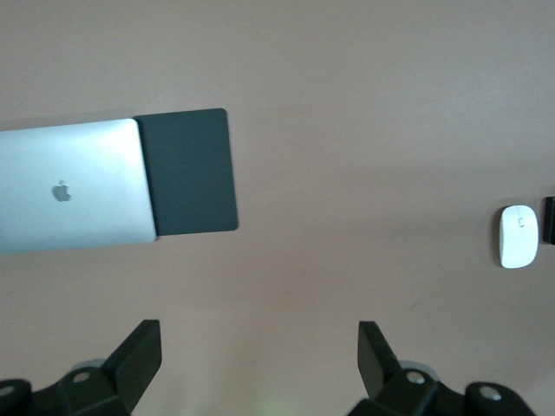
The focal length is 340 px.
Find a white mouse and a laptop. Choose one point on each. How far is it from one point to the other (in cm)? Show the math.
White mouse: pixel (519, 234), depth: about 55.6 cm
Laptop: pixel (74, 185), depth: about 57.0 cm
Offset in the image plane: about 75.5 cm
Depth offset = 57.0 - 55.6 = 1.4 cm
Distance = sqrt(offset in the image plane^2 + depth offset^2) = sqrt(75.5^2 + 1.4^2) = 75.5 cm
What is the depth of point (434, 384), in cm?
10.2
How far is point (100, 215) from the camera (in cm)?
58.0
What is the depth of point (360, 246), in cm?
59.3
